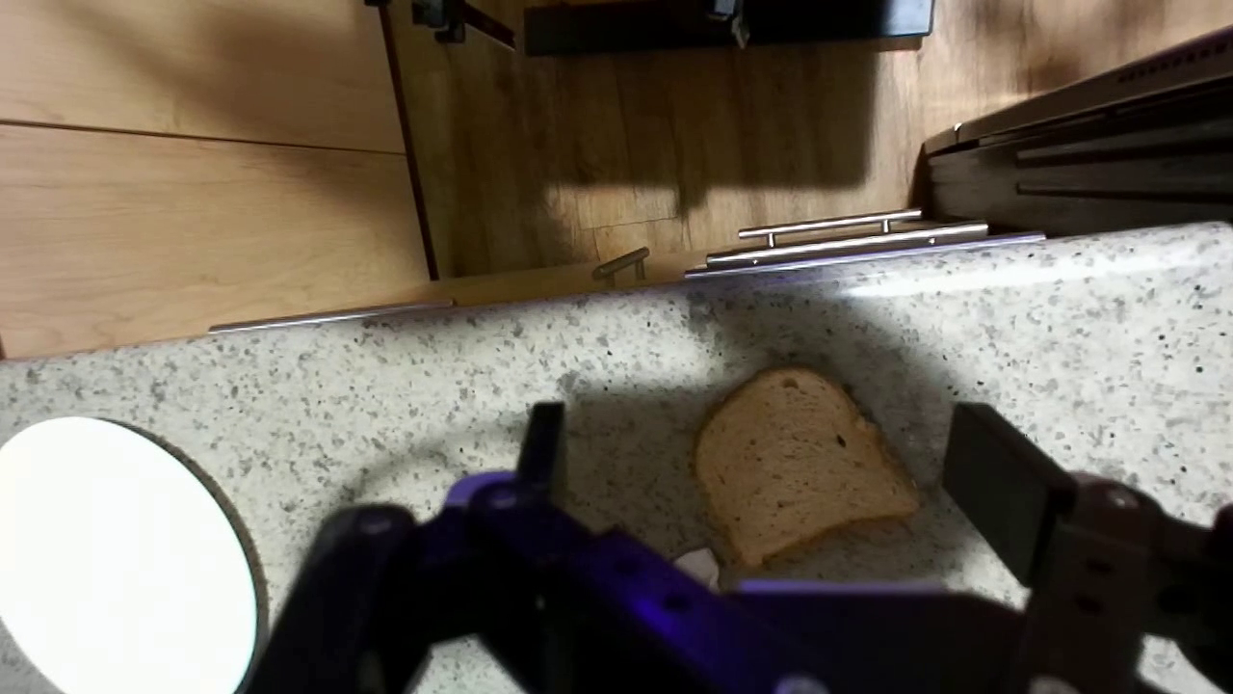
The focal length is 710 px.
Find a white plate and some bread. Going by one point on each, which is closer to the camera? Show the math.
White plate: at (126, 574), depth ≈ 47.5 cm
Bread: at (798, 473), depth ≈ 34.9 cm
Comparison: 34.9 < 47.5
Closer: bread
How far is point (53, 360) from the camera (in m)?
0.471
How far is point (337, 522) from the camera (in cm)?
10.7
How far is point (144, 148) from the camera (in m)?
0.722
